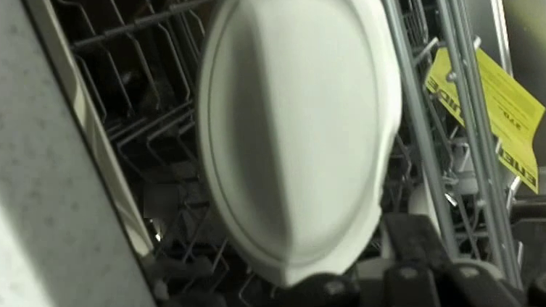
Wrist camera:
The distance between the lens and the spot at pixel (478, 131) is 0.348 m.
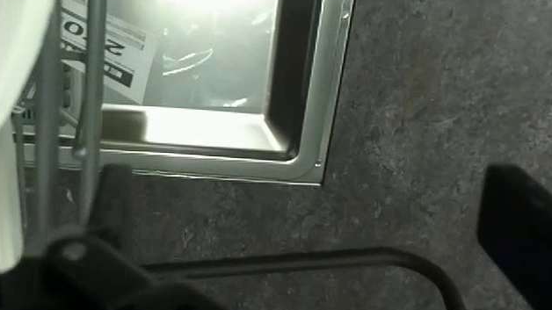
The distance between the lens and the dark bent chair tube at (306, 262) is 1.048 m.
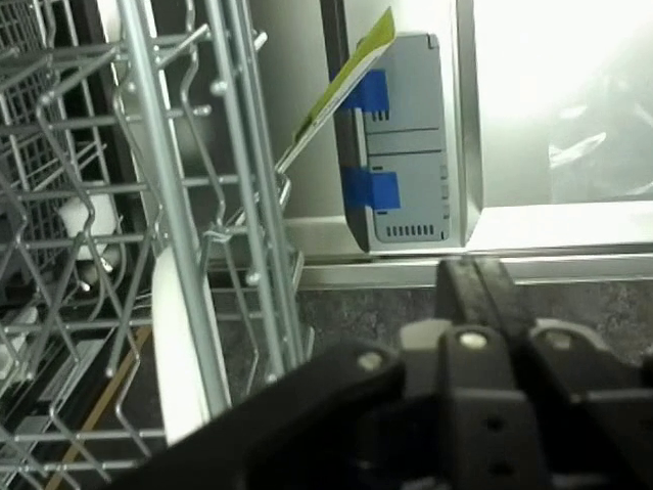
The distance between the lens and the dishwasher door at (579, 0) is 0.657 m.
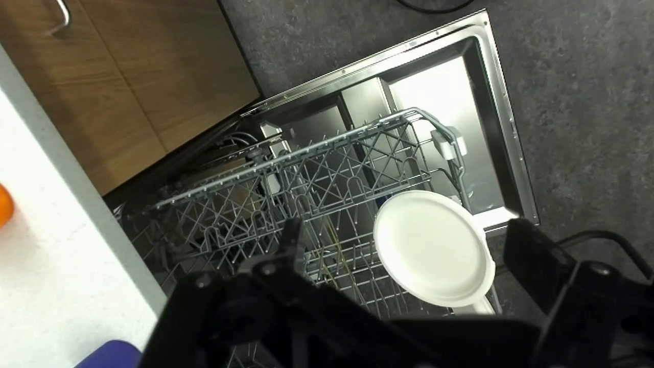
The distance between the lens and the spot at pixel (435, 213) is 0.512 m.
